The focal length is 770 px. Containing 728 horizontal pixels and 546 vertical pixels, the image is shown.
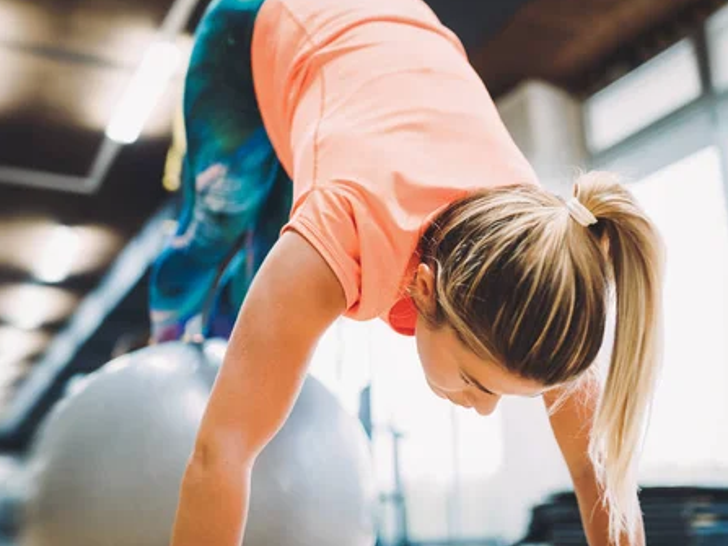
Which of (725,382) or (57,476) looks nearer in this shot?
(57,476)

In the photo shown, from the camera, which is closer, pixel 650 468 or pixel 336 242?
pixel 336 242

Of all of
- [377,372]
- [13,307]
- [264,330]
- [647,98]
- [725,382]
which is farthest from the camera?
[13,307]

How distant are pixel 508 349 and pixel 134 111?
14.5 feet

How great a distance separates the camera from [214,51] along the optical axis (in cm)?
140

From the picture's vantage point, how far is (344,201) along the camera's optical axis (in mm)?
867

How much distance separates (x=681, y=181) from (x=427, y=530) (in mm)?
2682

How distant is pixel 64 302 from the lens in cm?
889

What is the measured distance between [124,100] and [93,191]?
4.43 feet

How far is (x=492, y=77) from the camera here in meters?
3.91

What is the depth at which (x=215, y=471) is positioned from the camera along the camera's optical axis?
2.61ft

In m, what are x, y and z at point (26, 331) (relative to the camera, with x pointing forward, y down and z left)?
(10.07, 0.76, 4.39)

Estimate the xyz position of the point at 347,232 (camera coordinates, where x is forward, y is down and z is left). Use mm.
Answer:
(851, -45, 18)

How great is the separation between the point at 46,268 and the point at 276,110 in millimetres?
7061

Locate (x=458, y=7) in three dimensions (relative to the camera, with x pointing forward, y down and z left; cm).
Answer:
(337, -116, -41)

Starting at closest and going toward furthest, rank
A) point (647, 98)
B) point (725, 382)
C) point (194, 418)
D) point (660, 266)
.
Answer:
point (660, 266) < point (194, 418) < point (725, 382) < point (647, 98)

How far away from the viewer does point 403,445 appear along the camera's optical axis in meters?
4.66

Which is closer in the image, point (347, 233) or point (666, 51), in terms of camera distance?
point (347, 233)

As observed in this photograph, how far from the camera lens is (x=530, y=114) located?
3.85 meters

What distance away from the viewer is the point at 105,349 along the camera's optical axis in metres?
10.4

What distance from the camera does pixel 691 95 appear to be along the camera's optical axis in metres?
3.44

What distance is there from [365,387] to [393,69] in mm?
3725

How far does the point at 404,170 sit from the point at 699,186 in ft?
9.04
